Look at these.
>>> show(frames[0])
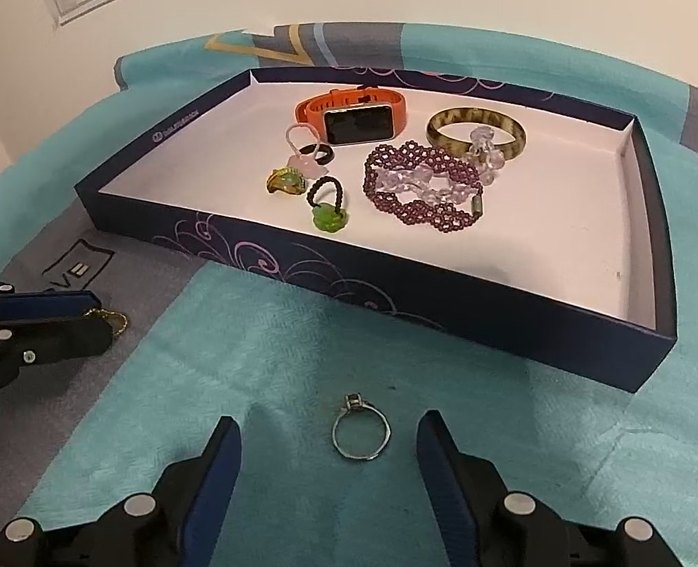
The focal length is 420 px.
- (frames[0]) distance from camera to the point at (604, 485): 101 mm
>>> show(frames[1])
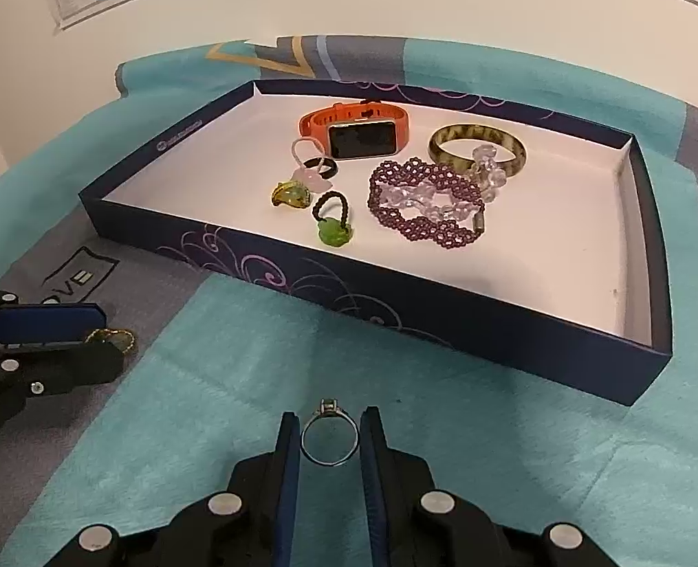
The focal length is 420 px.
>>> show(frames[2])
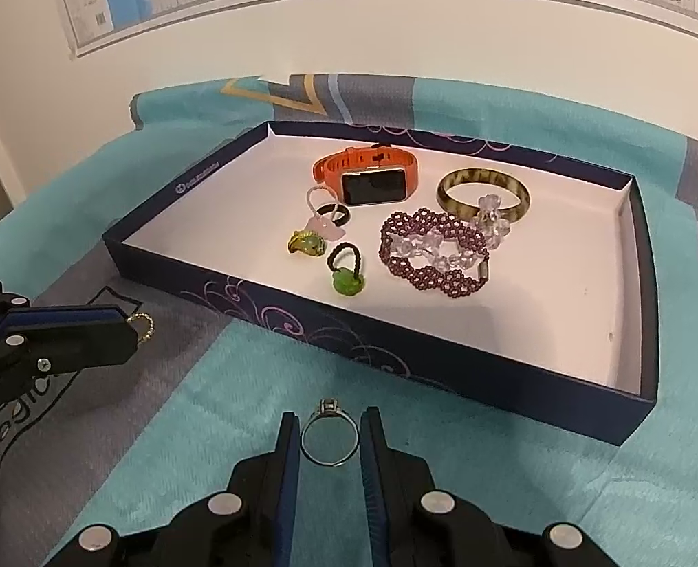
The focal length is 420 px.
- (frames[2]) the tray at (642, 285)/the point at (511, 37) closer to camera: The tray at (642, 285)
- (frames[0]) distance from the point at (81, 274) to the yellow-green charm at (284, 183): 125 mm
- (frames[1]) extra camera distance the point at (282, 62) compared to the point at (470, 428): 276 mm
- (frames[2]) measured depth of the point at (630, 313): 176 mm
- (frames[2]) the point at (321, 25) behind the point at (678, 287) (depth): 188 mm
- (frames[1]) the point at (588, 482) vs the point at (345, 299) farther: The point at (345, 299)
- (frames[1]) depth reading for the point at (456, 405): 135 mm
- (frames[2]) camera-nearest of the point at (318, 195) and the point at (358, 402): The point at (358, 402)
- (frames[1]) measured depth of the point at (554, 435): 122 mm
